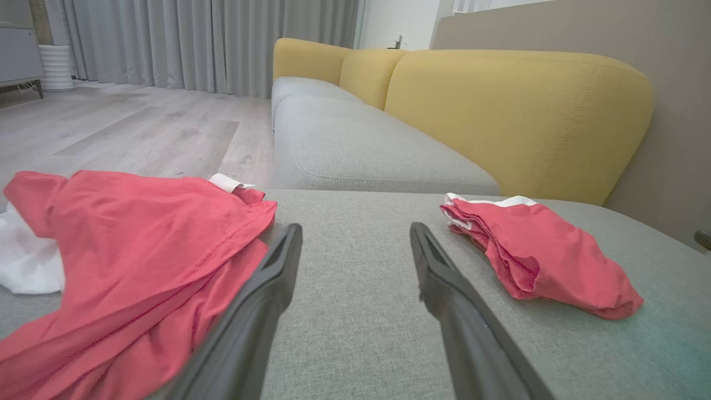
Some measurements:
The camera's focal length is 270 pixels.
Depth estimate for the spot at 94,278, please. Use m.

0.166 m.

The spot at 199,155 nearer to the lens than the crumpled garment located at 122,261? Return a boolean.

False

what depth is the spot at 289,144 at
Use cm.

73.2 cm.

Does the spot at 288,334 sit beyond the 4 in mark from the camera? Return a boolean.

True

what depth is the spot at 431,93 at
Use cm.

113.2 cm.

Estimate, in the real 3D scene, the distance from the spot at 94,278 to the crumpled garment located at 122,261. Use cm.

1.8 cm.

